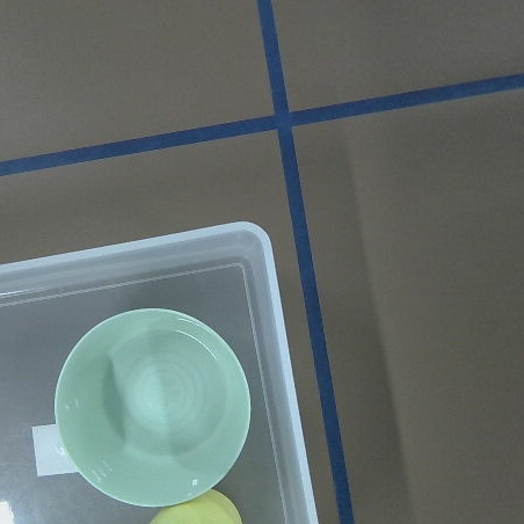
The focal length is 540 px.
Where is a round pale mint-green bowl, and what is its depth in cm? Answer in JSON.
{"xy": [152, 406], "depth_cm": 37.2}
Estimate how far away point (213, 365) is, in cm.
37.1
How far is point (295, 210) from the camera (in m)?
0.374
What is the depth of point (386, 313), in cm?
37.1
